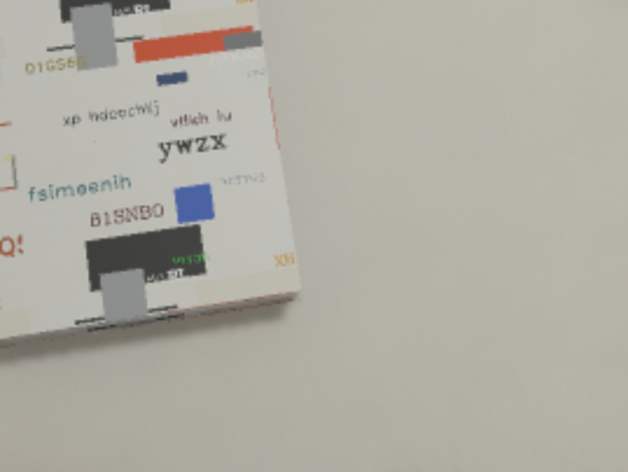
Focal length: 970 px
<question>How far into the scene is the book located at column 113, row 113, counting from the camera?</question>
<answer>426 millimeters.</answer>
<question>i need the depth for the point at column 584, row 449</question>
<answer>418 millimeters.</answer>
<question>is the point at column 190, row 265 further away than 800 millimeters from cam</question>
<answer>No.</answer>
